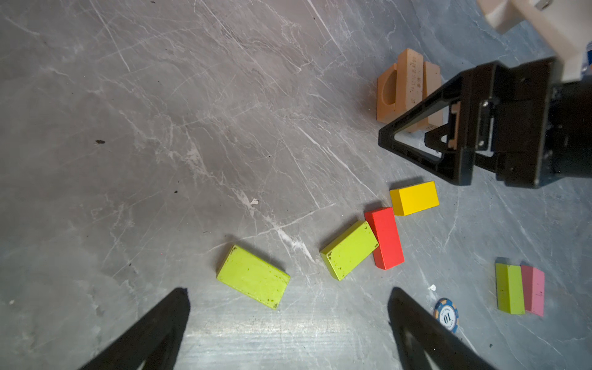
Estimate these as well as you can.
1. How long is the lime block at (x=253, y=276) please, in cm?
I'd say 6.0 cm.
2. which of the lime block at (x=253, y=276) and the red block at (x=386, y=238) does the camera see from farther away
the red block
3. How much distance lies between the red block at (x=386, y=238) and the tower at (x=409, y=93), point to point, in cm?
Around 15.3 cm, point to point.
